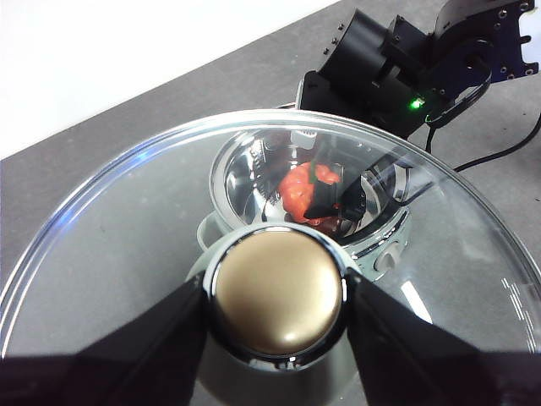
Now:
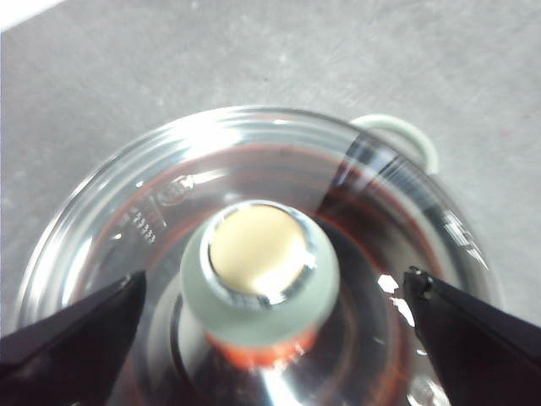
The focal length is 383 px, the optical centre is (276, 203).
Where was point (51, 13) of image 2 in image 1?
[208, 65]
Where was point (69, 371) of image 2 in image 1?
on the gripper
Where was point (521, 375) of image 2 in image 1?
on the gripper
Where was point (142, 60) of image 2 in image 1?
[259, 91]
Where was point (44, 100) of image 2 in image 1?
[203, 110]
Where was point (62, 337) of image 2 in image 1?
on the gripper
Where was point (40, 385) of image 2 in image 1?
on the gripper
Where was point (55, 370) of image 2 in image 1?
on the gripper
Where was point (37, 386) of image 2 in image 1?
on the gripper
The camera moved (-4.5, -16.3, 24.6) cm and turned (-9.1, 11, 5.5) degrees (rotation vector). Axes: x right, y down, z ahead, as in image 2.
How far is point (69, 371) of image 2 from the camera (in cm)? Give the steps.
Same point in image 1: it moves with the camera, so can't triangulate
Estimated depth ~ 9.0 cm
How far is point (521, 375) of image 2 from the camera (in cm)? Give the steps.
Same point in image 1: it moves with the camera, so can't triangulate
Estimated depth ~ 8.1 cm
